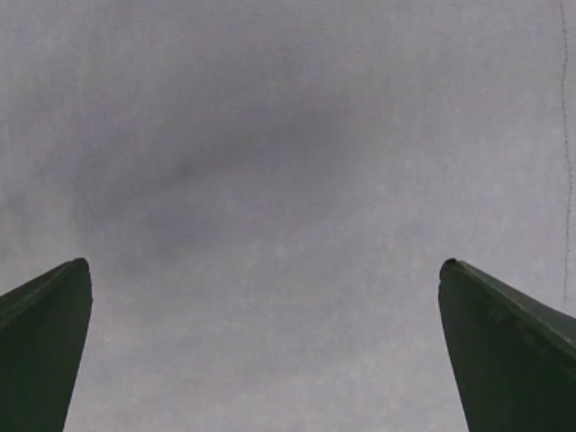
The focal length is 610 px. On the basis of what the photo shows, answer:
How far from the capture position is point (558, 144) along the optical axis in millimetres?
202

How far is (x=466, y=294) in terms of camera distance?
0.13m

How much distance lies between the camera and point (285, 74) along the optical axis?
17.1 centimetres

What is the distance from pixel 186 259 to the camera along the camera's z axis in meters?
0.19

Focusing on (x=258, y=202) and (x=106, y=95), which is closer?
(x=106, y=95)

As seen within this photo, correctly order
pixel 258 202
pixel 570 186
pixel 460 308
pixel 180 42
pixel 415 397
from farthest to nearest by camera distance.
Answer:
1. pixel 415 397
2. pixel 570 186
3. pixel 258 202
4. pixel 180 42
5. pixel 460 308

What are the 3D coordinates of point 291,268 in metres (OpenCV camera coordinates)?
(0.001, 0.017, 0.197)

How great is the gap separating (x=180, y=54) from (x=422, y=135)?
7.8 cm

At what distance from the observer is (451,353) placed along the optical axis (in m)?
0.14

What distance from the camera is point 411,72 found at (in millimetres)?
180

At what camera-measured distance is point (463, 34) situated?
17.9cm

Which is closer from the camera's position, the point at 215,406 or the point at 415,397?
the point at 215,406

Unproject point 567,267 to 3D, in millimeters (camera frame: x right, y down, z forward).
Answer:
(103, 19, 225)

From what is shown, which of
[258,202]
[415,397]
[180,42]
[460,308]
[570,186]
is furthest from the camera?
[415,397]

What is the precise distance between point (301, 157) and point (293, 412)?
99 millimetres

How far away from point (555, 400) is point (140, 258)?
4.95 inches

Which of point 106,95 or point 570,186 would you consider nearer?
point 106,95

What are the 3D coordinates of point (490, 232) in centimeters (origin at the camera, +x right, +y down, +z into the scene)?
(7.0, 0.6, 21.0)

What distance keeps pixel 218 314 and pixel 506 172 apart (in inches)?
4.18

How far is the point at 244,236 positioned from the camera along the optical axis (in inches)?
7.42

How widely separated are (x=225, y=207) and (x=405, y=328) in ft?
0.27

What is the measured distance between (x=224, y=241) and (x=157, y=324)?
3.6 cm

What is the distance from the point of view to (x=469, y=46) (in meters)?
0.18
